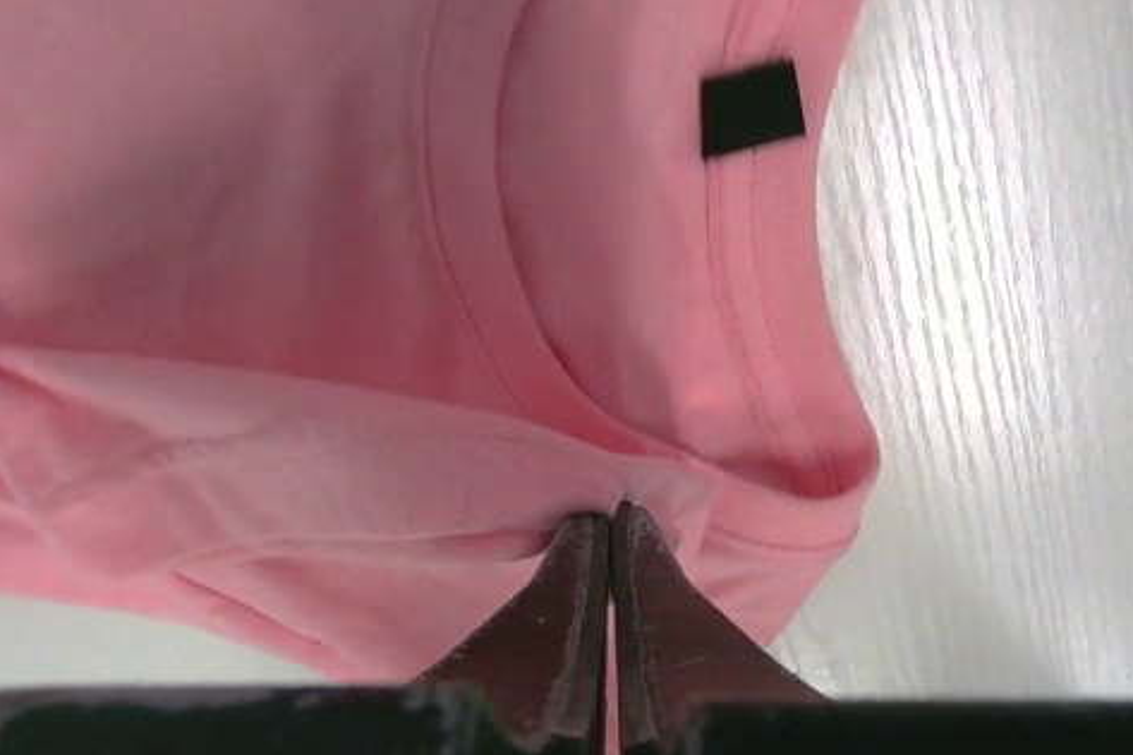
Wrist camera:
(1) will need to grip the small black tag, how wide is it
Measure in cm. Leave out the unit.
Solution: 2.0
